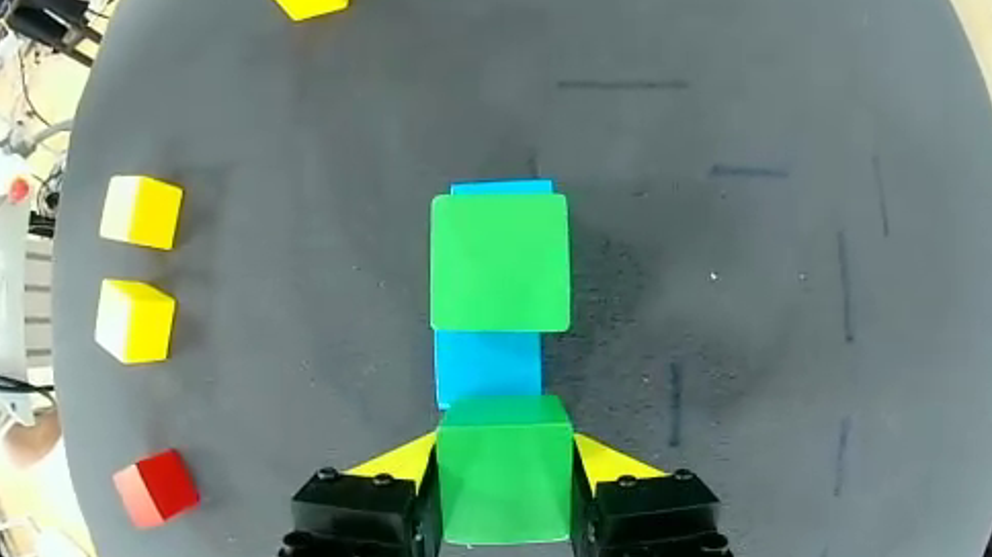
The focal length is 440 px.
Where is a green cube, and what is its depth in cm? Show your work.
Location: (501, 271)
Edges: (431, 262), (568, 262)
Size in pixels = 568 - 431 = 137 px
Physical size ≈ 2.9 cm
Distance = focal length × physical size / size in pixels = 440 × 2.9 / 137 = 9.3 cm
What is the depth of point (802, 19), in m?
0.15
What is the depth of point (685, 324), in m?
0.14
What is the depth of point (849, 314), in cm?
14.1
